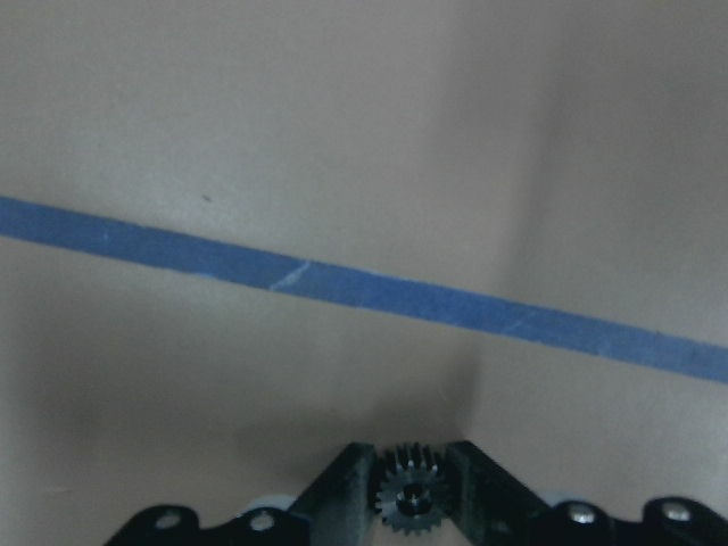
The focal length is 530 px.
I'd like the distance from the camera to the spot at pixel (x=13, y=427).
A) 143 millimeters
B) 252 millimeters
A

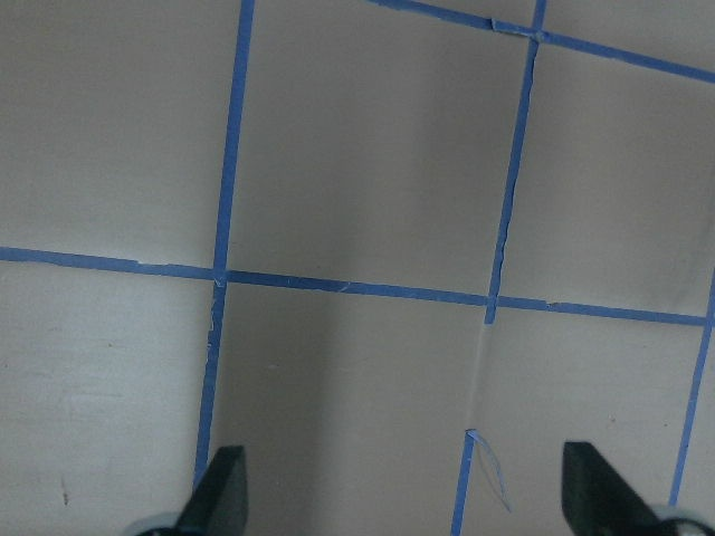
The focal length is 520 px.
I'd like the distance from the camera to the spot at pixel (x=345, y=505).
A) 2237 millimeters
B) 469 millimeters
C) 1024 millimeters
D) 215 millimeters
B

